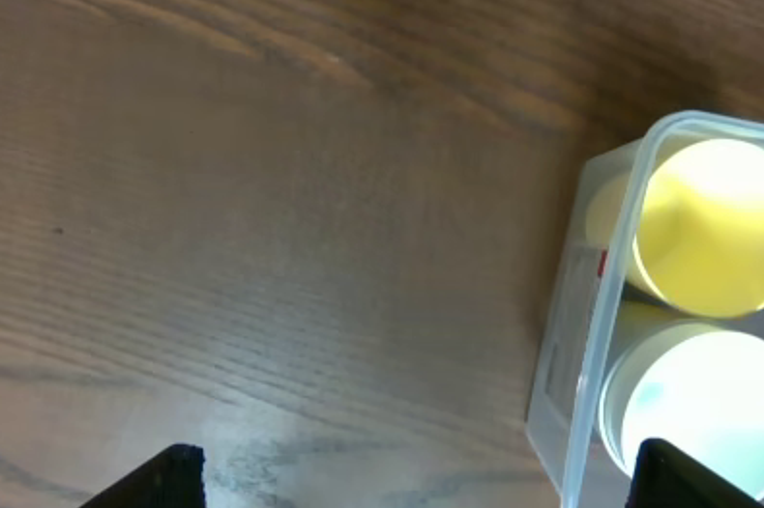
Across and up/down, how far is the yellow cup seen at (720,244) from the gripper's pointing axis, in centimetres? right: 15.8, down: 6.2
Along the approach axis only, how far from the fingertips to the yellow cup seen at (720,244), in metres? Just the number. 0.213
